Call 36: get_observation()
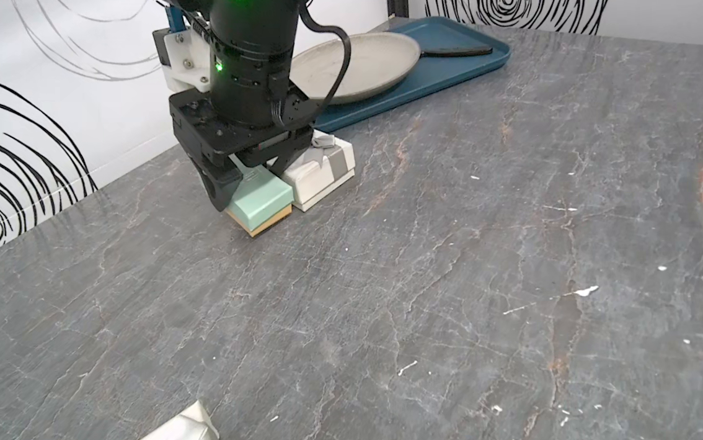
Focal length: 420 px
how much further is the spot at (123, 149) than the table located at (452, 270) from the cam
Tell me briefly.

Roughly 0.245 m farther from the camera.

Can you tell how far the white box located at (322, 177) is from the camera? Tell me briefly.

0.416 m.

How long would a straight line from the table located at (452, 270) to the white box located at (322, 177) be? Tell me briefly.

Just about 0.159 m.

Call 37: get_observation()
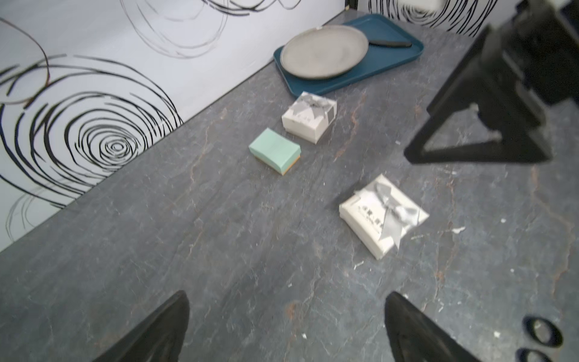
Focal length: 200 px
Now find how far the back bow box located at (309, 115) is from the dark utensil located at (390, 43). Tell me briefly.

Close to 0.303 m.

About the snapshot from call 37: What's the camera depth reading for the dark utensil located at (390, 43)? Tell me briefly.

Roughly 0.476 m from the viewpoint.

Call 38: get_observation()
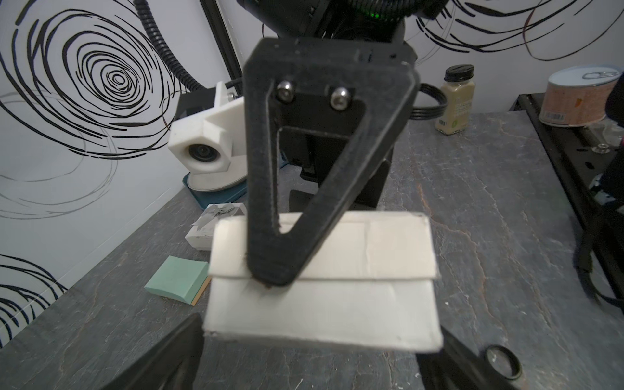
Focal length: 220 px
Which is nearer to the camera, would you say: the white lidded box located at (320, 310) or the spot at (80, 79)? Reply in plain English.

The white lidded box located at (320, 310), by the look of it.

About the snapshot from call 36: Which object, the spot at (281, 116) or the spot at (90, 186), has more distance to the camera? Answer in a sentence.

That's the spot at (90, 186).

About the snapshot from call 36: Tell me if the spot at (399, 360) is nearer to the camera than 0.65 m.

Yes

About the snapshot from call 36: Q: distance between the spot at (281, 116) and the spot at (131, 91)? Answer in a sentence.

It comes to 0.350 m.

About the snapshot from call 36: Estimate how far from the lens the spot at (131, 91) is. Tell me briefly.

Around 0.562 m.

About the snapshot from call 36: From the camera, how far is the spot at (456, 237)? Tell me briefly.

Close to 0.353 m.

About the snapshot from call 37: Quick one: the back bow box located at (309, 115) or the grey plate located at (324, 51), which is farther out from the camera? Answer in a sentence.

The grey plate sits farther back.

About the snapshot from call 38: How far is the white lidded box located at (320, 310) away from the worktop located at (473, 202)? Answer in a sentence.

I get 0.329 m.

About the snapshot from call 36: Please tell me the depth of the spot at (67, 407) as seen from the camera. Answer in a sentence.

The camera is 0.288 m from the spot at (67, 407).

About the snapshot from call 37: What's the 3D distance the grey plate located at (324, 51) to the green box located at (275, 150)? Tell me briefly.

Roughly 0.311 m.

